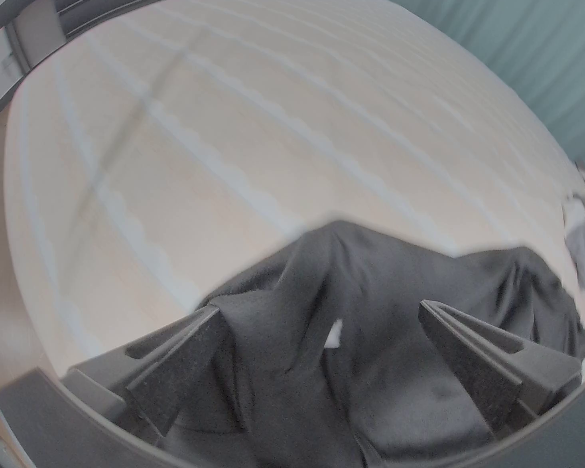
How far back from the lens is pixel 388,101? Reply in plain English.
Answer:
Pixel 388,101 is at a depth of 0.204 m.
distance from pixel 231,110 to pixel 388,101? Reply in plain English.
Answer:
Going straight from pixel 231,110 to pixel 388,101 covers 0.186 m.
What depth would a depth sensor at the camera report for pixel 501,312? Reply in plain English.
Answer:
In this image, the depth of pixel 501,312 is roughly 0.124 m.
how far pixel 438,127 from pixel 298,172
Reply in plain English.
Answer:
The actual distance between pixel 438,127 and pixel 298,172 is close to 0.211 m.
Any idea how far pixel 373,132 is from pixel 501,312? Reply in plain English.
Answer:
The segment joining pixel 373,132 and pixel 501,312 has a length of 0.216 m.
